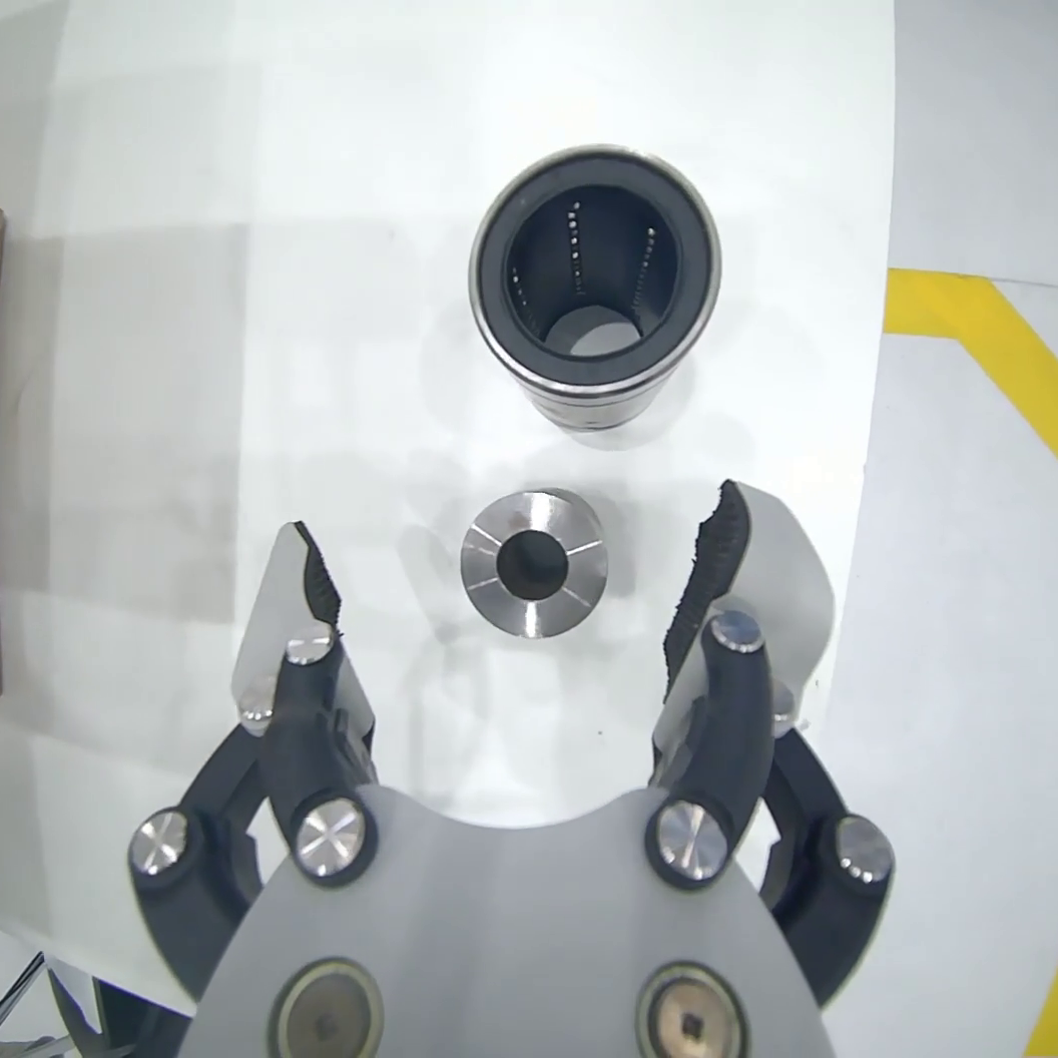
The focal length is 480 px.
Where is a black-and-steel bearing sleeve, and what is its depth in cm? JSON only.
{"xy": [595, 301], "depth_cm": 15.6}
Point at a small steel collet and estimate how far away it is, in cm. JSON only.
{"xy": [530, 577], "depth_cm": 12.4}
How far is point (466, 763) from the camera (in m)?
0.180
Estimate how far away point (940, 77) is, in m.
0.663
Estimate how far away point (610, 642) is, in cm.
16.8
